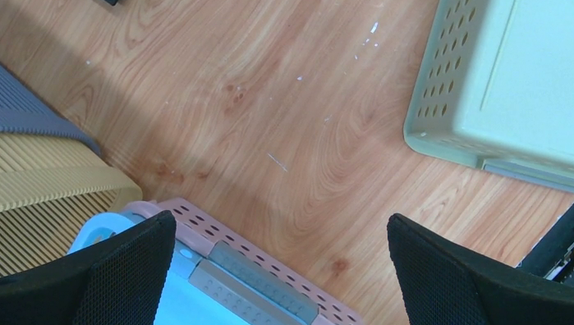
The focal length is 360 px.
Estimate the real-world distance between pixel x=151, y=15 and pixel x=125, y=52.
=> roughly 3.8 cm
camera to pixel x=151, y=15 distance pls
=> roughly 29.7 cm
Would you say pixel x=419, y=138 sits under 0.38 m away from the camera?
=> yes
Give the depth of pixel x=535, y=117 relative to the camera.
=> roughly 20.1 cm
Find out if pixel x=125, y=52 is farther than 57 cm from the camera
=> no
